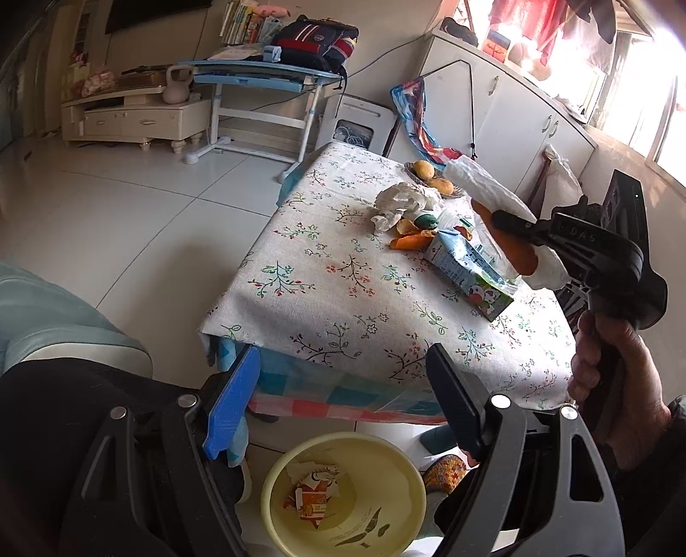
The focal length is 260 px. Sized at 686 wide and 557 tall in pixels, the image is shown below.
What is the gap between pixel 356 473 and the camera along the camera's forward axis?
0.404 meters

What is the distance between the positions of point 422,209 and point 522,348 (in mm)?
224

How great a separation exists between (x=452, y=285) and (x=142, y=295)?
777 mm

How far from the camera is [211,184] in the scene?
42.38 inches

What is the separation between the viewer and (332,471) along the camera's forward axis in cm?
42.2

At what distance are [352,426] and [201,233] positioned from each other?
2.605ft

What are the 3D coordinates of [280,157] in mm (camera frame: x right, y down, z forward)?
(-352, -693, 1382)

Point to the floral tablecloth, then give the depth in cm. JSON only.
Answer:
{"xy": [343, 274], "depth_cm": 26.0}

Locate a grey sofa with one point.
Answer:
(52, 313)

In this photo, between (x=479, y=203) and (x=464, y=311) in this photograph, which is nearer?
(x=479, y=203)

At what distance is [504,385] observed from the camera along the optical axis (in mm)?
234

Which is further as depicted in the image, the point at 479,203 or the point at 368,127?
the point at 368,127

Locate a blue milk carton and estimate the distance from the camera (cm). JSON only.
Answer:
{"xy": [470, 274], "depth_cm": 27.5}

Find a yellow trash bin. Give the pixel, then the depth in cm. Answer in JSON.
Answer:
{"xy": [343, 493], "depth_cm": 40.2}

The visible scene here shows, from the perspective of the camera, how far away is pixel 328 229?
30.7 cm

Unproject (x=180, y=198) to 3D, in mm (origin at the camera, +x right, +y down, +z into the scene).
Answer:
(-692, -344, 951)

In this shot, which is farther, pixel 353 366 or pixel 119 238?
pixel 119 238

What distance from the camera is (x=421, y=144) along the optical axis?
1142 millimetres

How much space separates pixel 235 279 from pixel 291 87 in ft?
3.420

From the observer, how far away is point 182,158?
1.186m

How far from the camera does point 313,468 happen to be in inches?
16.72

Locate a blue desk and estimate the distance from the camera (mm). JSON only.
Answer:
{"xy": [262, 79], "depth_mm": 852}
